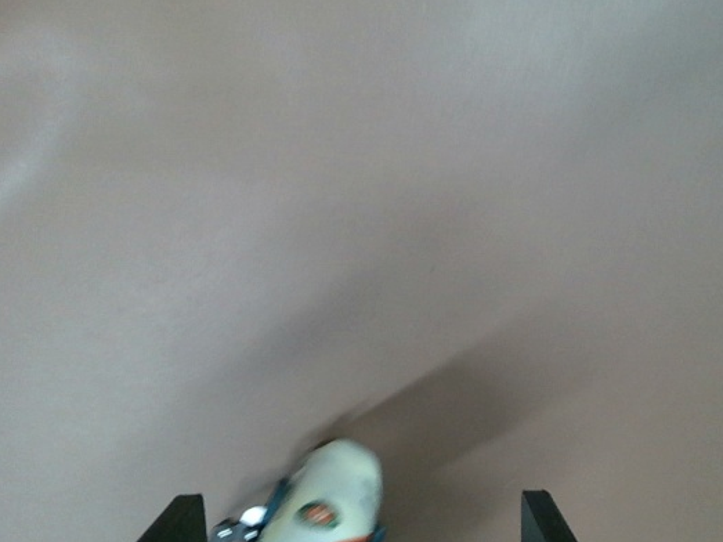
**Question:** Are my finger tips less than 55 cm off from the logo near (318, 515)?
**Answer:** yes

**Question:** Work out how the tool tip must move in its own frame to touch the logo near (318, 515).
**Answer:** 4.3 cm left, then 10.6 cm down, then 19.2 cm forward

